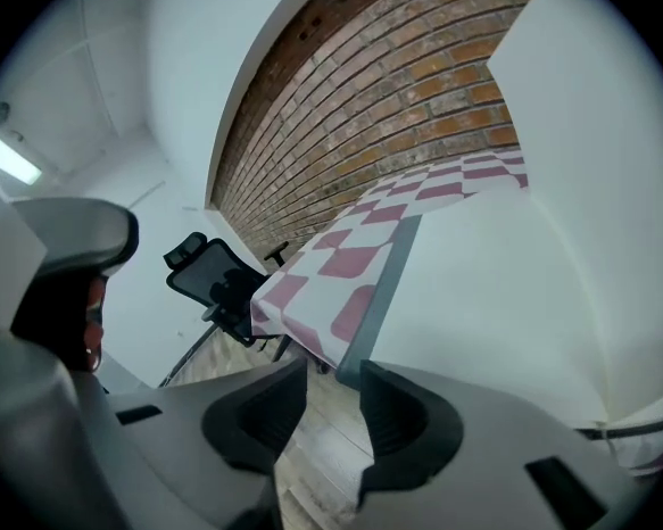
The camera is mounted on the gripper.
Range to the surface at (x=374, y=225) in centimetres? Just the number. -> 28
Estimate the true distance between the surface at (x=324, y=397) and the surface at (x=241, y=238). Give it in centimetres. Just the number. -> 215
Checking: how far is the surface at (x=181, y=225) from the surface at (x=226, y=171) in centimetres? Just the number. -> 130
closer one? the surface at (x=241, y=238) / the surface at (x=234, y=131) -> surface at (x=234, y=131)
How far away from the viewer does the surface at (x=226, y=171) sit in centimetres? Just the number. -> 123
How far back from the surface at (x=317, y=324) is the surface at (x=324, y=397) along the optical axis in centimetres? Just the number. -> 67
